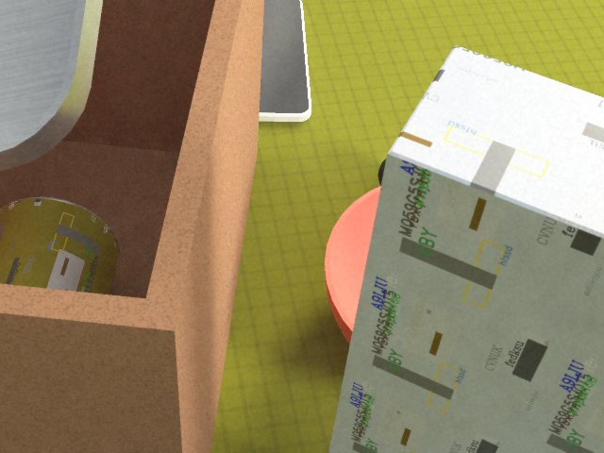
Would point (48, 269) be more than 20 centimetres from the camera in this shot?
yes
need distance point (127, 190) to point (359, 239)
~16.3 centimetres
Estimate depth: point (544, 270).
~24.4 centimetres
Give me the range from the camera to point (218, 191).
~39.0 centimetres
